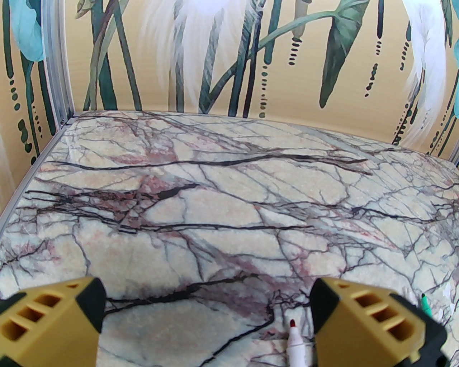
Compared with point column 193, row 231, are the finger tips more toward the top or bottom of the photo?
bottom
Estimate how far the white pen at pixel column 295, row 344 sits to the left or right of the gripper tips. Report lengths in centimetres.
right by 7 centimetres
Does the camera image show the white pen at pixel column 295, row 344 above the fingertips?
no
